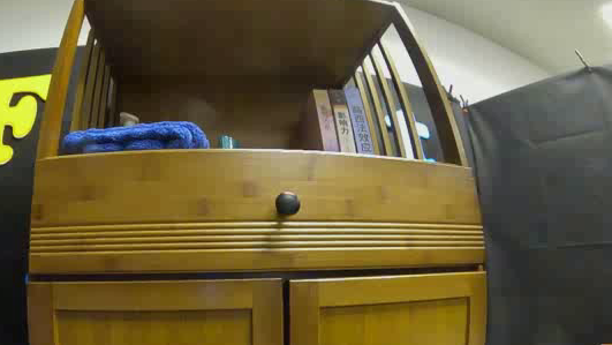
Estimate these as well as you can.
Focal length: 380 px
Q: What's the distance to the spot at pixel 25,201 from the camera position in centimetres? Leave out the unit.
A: 67.5
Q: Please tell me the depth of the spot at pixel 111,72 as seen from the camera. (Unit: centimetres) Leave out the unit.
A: 76.8
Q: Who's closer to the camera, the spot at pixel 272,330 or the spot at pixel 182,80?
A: spot at pixel 272,330
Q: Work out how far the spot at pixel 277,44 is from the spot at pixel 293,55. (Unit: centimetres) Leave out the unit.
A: 6.2
